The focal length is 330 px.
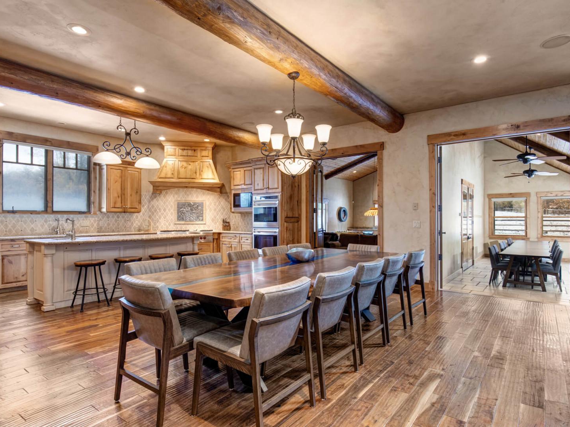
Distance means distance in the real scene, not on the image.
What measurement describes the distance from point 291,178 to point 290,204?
52 centimetres

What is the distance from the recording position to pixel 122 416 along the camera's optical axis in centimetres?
204

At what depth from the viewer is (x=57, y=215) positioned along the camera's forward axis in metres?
6.52

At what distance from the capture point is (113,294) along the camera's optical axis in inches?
190

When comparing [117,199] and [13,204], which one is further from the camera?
[117,199]

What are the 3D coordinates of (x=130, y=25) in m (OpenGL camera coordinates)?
(-1.39, 1.69, -2.98)

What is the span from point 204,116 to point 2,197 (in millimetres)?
3811

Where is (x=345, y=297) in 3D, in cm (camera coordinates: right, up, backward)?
(45, -62, -237)

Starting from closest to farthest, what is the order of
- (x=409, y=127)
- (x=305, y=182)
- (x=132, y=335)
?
(x=132, y=335), (x=409, y=127), (x=305, y=182)

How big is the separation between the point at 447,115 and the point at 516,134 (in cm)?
101

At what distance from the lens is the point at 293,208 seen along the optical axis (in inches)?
263

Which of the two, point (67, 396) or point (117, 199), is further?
point (117, 199)

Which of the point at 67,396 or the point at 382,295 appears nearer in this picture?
the point at 67,396

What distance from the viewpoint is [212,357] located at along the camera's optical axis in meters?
1.94

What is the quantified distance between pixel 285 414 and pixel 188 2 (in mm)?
2782

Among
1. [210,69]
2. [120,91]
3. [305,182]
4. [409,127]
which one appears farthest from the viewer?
[305,182]

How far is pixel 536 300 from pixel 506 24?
3906 millimetres

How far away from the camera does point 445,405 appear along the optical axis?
6.83 feet

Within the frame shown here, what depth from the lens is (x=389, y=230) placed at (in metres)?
5.65

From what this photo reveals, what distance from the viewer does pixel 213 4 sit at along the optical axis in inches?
92.1

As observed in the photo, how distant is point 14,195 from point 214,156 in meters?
4.00

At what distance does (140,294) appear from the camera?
1.94 meters

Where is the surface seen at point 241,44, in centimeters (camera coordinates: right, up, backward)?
(-37, 144, -278)
